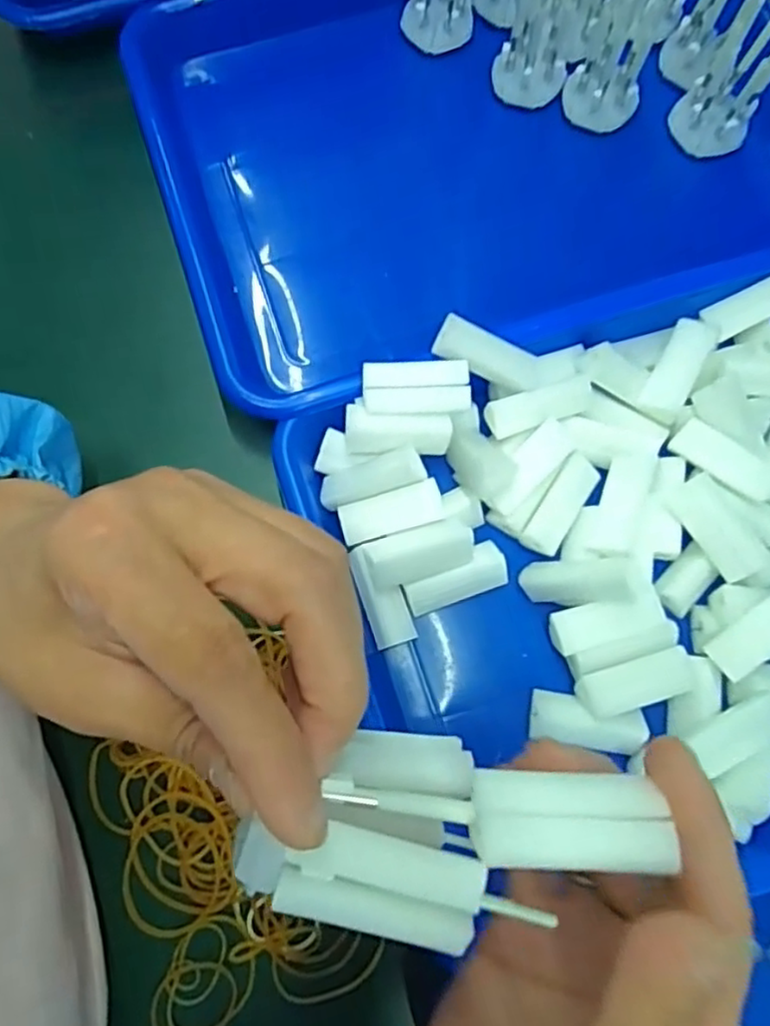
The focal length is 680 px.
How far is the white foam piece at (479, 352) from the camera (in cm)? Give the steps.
Edge pixels: (438, 332), (540, 383)
Physical size ≈ 5.1 cm
Size in the image = √((540 - 438)² + (383 - 332)²) = 114 px
Depth = focal length · physical size / size in the image = 680 · 5.1 / 114 = 30.4 cm
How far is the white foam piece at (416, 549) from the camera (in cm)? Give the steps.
Edge pixels: (368, 570), (473, 537)
Physical size ≈ 4.8 cm
Size in the image = √((473 - 368)² + (570 - 537)²) = 110 px
Depth = focal length · physical size / size in the image = 680 · 4.8 / 110 = 29.7 cm
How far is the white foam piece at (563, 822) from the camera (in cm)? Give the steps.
Edge pixels: (470, 828), (677, 836)
Physical size ≈ 4.9 cm
Size in the image = √((677 - 470)² + (836 - 828)²) = 207 px
Depth = focal length · physical size / size in the image = 680 · 4.9 / 207 = 16.1 cm
